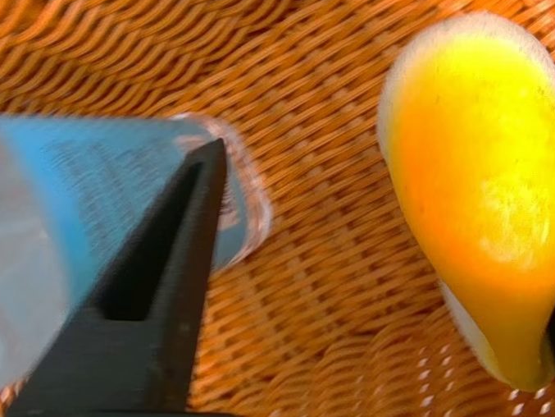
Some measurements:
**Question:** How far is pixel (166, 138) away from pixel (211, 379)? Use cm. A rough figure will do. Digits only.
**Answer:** 11

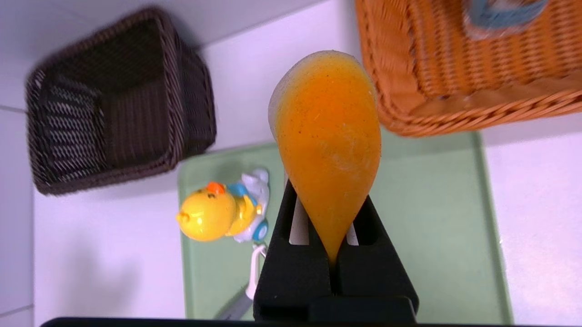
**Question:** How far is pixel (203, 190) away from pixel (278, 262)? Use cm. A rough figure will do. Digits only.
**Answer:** 24

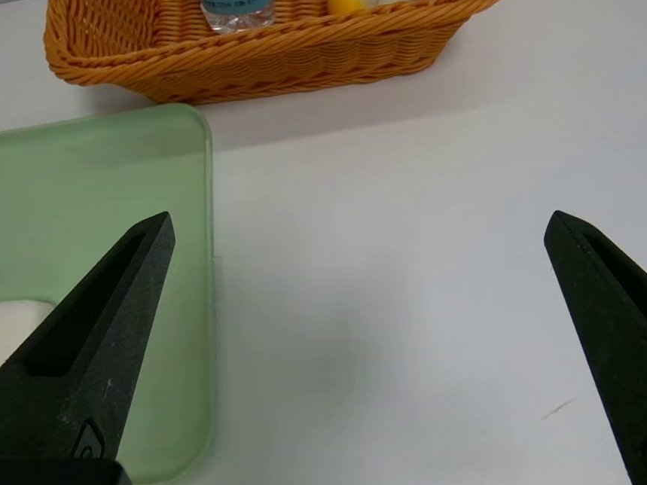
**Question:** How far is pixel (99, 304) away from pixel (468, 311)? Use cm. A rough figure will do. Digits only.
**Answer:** 25

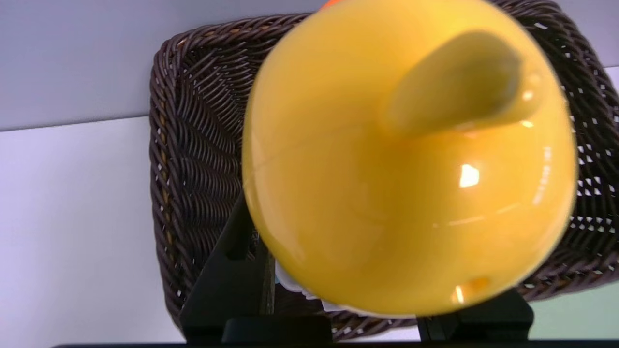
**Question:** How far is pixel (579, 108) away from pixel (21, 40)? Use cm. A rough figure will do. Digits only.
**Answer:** 39

